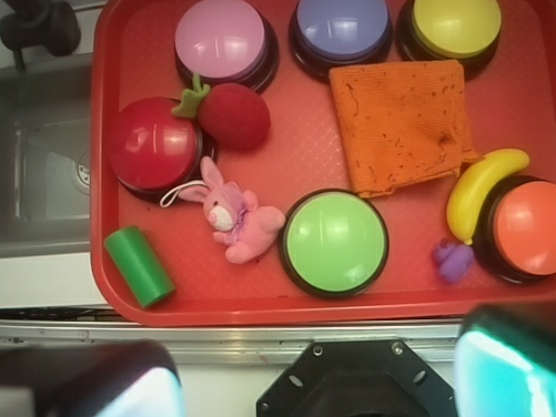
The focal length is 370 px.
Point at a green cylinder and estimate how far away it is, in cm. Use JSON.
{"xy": [141, 265], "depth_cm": 28.2}
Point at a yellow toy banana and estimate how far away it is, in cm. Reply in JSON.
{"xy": [483, 191], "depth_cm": 28.1}
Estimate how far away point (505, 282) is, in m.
0.30
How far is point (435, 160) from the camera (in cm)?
28.2
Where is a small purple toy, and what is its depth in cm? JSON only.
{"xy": [452, 258], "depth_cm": 28.0}
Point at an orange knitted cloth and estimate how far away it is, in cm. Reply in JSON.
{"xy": [405, 125], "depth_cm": 29.2}
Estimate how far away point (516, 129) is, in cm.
30.9
